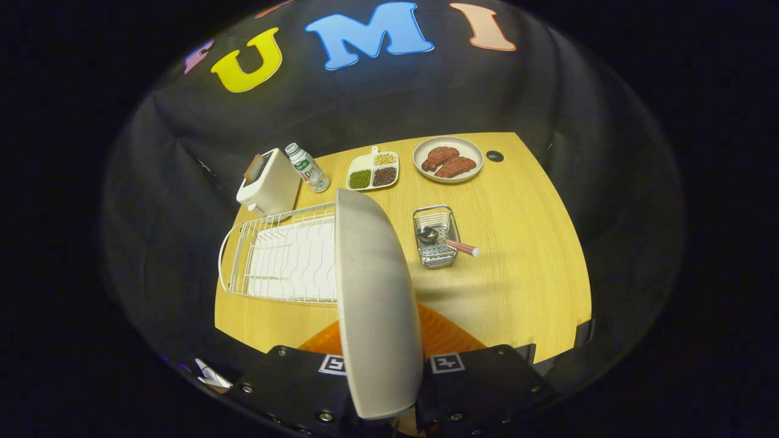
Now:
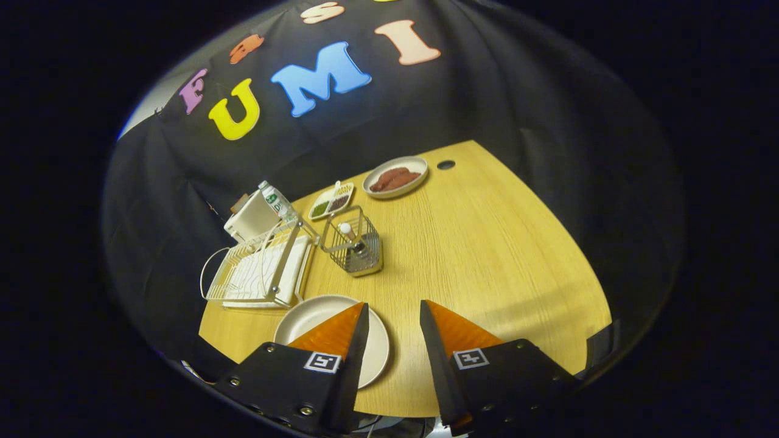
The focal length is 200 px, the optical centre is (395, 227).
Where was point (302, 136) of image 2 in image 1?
[333, 91]
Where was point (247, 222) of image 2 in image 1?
[269, 192]
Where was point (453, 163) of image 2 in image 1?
[501, 156]
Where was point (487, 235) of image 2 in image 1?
[534, 242]
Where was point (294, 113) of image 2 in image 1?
[329, 66]
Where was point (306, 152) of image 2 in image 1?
[335, 110]
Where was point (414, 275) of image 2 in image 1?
[483, 270]
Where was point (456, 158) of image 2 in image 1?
[503, 151]
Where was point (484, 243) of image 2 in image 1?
[532, 249]
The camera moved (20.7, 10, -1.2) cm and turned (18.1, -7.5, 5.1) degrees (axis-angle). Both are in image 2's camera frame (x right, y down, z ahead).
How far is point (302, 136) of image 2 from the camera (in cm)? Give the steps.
Same point in image 1: (333, 91)
Lens distortion: too large to triangulate
Depth by eye ~ 66.0 cm
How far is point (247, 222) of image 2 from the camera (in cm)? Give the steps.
Same point in image 1: (269, 192)
Lens distortion: too large to triangulate
Depth by eye ~ 52.9 cm
